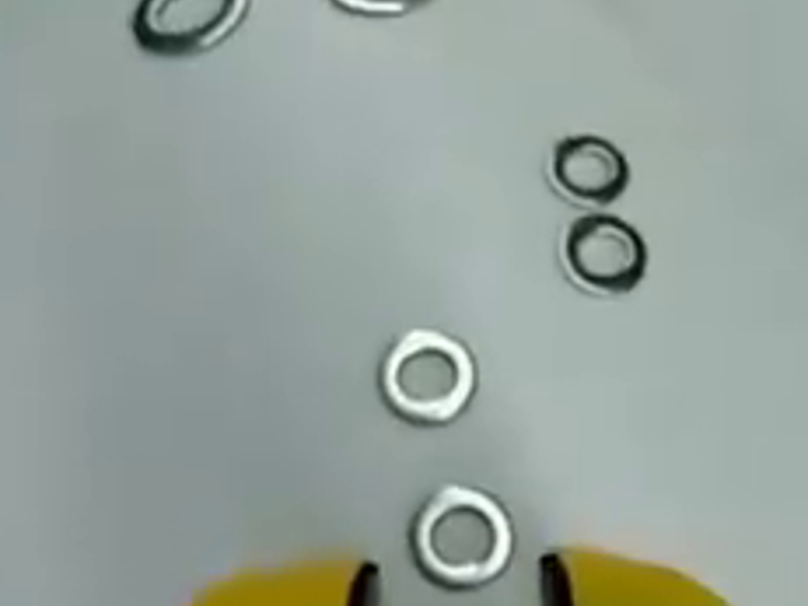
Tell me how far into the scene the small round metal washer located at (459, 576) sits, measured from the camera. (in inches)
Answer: About 4.9 inches.
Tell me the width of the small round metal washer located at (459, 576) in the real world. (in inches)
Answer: About 0.7 inches.
